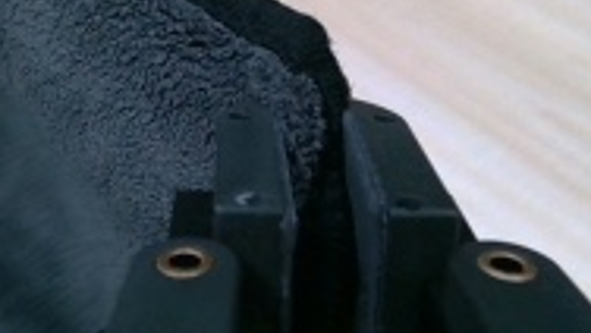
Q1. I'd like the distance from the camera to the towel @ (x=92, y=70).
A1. 13.3 cm

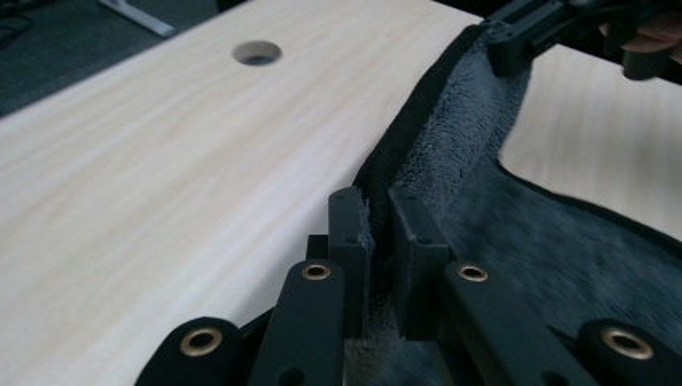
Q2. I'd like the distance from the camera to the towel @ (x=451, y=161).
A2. 16.2 cm

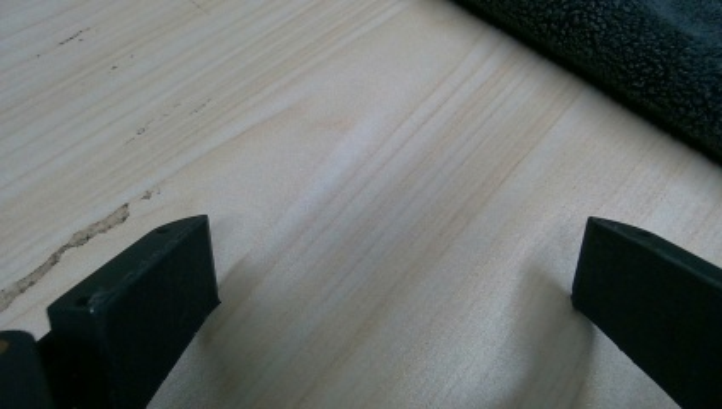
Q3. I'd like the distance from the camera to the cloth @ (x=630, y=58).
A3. 11.9 cm

